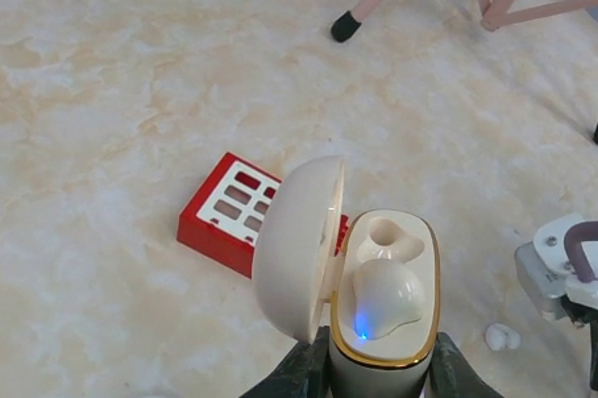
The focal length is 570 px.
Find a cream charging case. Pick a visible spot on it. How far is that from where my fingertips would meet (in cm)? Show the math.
Where the fingertips would meet: pixel (376, 347), depth ≈ 14.9 cm
Cream charging case: pixel (377, 282), depth ≈ 11.6 cm
Forward = object depth − fingertip depth = 11.6 − 14.9 = -3.3 cm
Right of the fingertips ≈ 0.0 cm
Down from the fingertips ≈ -1.7 cm
Distance = √(forward² + right² + down²) = √((-3.3)² + 0.0² + (-1.7)²) = 3.7 cm
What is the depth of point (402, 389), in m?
0.12
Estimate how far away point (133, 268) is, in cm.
36.4
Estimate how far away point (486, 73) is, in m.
0.59
